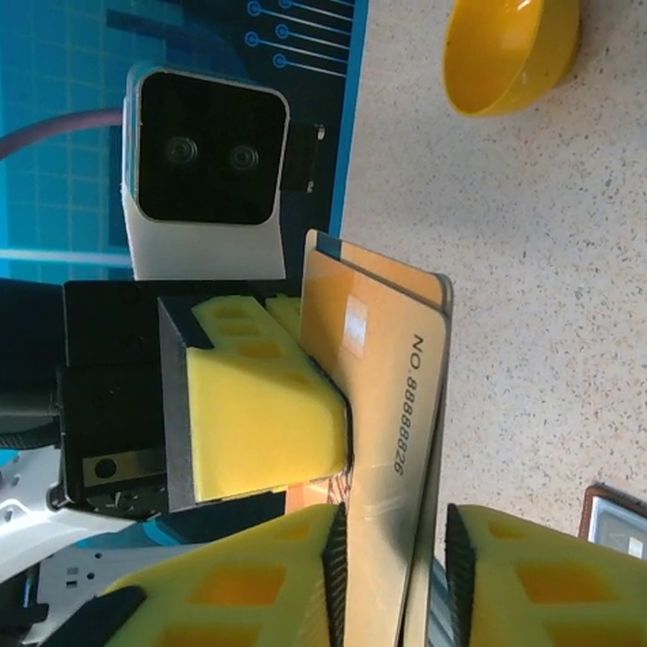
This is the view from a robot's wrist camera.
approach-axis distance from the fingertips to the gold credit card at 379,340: 1.6 cm
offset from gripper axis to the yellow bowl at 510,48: 8.5 cm to the right, 8.7 cm up
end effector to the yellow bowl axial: 37.1 cm
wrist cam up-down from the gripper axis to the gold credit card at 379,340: 2.9 cm up
